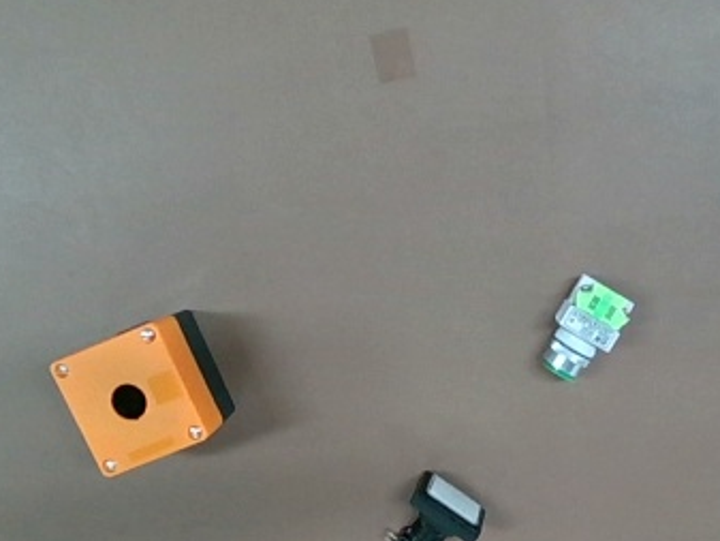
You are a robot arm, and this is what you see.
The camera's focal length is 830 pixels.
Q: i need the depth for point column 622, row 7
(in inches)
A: Along the camera's viewing axis, point column 622, row 7 is 20.0 inches out.
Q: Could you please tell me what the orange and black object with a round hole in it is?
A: It looks like an enclosure box for a push button.
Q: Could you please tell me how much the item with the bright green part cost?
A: Sorry, I can't tell its price.
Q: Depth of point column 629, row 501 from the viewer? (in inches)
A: The picture puts point column 629, row 501 at a depth of 21.1 inches.
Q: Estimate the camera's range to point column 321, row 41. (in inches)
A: In this image, the depth of point column 321, row 41 is roughly 21.0 inches.
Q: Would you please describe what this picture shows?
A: The picture shows an orange and black box with a round hole, a silver and green push button component, and a partly visible black object with a pale grey face, all on a plain brownish surface.
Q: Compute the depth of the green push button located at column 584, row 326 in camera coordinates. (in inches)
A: Seen from the camera, the green push button located at column 584, row 326 lies at a depth of 19.8 inches.
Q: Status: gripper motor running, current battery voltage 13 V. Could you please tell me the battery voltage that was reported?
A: The reported battery voltage is 13 V.
